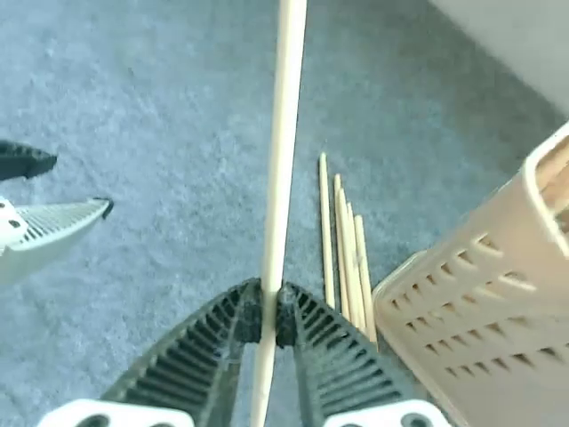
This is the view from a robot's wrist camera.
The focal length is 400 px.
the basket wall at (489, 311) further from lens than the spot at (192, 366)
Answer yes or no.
Yes.
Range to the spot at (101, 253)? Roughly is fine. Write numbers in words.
Twenty-five centimetres.
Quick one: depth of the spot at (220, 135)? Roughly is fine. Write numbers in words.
Thirty-one centimetres.
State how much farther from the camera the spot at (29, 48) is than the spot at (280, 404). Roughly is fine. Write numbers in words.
Seven centimetres.
